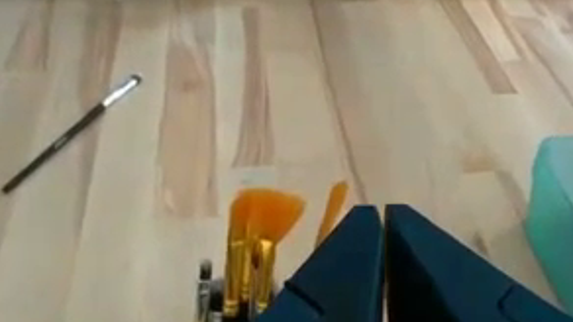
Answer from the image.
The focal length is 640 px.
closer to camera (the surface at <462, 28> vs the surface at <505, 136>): the surface at <505, 136>
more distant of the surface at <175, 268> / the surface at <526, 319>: the surface at <175, 268>
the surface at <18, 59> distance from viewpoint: 0.556 m
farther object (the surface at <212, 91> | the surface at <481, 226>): the surface at <212, 91>
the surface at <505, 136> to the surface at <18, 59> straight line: 0.414 m
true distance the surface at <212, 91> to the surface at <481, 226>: 0.243 m
